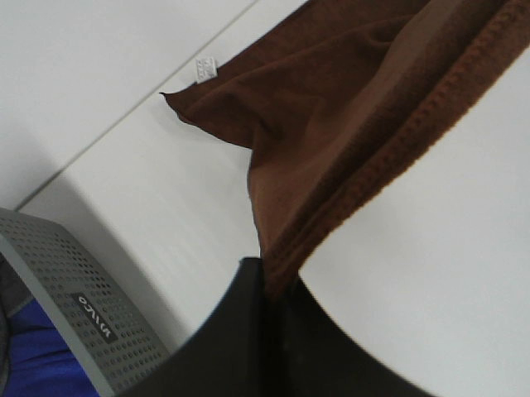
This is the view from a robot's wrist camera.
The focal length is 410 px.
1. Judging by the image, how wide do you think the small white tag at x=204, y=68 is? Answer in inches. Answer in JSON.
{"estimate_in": 1.1}
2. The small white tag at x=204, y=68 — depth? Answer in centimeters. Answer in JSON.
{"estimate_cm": 51.0}
